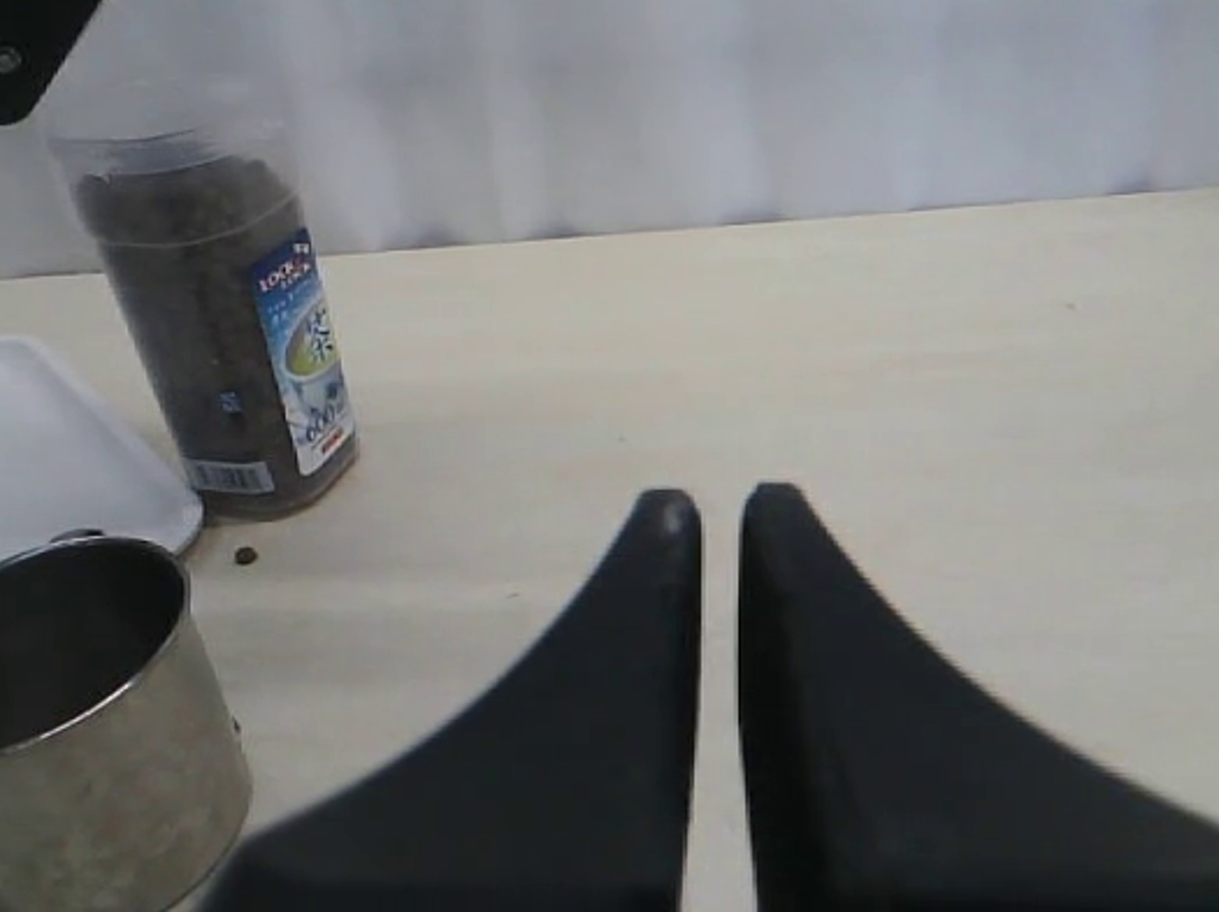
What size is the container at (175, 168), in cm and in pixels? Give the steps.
Real size ≈ 17.9 cm
Opposite edges: (144, 84), (316, 497)
Size in pixels = √((316 - 144)² + (497 - 84)²) = 447 px
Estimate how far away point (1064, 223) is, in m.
0.676
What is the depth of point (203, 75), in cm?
67.4
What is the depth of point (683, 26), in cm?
65.4
